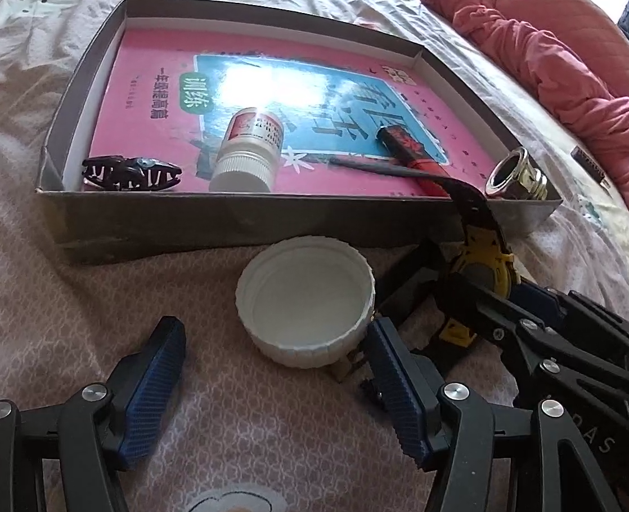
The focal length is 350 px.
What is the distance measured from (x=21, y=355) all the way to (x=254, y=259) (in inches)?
3.60

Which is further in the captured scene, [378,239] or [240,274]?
[378,239]

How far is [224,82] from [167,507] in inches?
8.85

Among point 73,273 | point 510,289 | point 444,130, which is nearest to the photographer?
point 73,273

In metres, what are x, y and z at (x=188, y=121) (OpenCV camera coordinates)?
(-0.066, -0.071, 0.166)

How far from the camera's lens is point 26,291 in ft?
0.297

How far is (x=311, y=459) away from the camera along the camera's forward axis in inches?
4.04

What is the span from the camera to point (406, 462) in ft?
0.364

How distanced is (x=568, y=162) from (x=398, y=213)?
465 mm

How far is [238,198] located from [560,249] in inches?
9.72

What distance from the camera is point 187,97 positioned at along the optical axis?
179 millimetres

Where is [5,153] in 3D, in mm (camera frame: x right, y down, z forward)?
(-156, -50, 119)

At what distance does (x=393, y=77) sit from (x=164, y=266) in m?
0.279

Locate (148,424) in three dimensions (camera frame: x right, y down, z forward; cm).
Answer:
(-4.1, 4.4, 7.5)

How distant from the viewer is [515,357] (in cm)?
11.0

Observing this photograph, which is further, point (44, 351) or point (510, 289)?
point (510, 289)

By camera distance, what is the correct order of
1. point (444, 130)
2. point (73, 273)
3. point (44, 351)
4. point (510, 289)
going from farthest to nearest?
point (444, 130) > point (510, 289) > point (73, 273) > point (44, 351)

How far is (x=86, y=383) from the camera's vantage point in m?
0.087

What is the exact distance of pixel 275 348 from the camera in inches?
4.32

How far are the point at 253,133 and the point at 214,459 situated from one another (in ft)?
0.404

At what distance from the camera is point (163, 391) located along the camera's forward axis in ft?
0.286

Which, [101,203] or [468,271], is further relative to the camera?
[468,271]

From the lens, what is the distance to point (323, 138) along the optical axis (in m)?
0.193
